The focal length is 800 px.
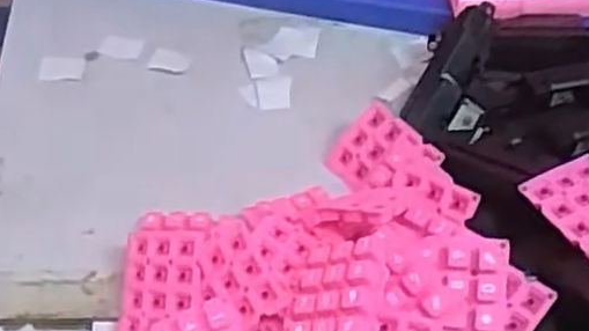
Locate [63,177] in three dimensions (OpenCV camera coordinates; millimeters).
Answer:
(-144, 8, 490)

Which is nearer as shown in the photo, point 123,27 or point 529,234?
point 529,234

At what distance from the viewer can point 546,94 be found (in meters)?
0.51

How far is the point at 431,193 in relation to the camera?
0.44 m

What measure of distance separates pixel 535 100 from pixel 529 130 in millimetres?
25

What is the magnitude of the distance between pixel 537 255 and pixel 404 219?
69 mm

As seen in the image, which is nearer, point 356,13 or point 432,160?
point 432,160

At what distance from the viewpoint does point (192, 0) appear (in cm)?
59.2

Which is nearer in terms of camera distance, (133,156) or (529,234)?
(529,234)

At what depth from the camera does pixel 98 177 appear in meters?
0.49

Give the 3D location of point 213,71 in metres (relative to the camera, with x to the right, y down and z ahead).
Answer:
(-0.056, -0.064, 0.548)

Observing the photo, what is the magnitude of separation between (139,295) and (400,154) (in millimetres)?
170

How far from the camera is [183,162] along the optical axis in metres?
0.50

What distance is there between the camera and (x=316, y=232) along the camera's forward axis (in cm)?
43.4

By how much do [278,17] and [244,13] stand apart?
0.03 meters

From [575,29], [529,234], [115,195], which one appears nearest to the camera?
[529,234]

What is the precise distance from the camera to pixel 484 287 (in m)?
0.39

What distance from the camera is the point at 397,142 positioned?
0.48 metres

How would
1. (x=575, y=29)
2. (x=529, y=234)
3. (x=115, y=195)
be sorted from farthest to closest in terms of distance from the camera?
(x=575, y=29) > (x=115, y=195) > (x=529, y=234)

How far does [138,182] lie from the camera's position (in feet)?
1.61

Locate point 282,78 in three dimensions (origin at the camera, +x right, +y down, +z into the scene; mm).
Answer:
(-8, -59, 547)

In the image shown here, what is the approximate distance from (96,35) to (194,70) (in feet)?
0.25

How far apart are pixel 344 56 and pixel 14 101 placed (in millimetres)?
225
